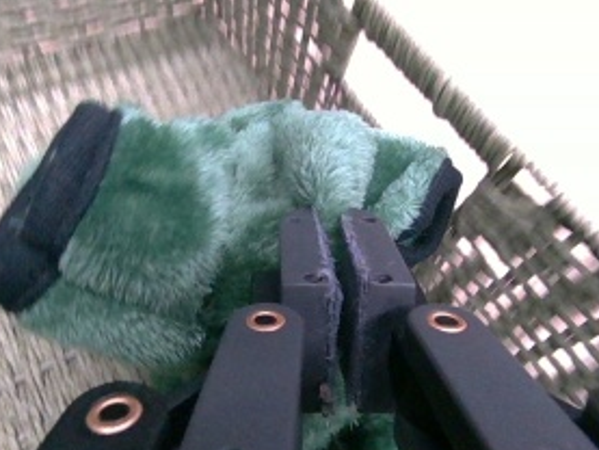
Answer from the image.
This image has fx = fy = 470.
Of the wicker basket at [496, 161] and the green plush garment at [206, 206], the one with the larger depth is the wicker basket.
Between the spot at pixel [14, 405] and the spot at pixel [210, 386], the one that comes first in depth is the spot at pixel [210, 386].
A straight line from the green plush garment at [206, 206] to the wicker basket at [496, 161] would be 10.2cm long.
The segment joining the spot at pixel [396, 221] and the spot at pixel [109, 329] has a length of 7.9cm.
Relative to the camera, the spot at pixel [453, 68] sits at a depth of 34.7cm.
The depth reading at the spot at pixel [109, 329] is 11.4cm.
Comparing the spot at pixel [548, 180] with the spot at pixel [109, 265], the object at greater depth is the spot at pixel [548, 180].
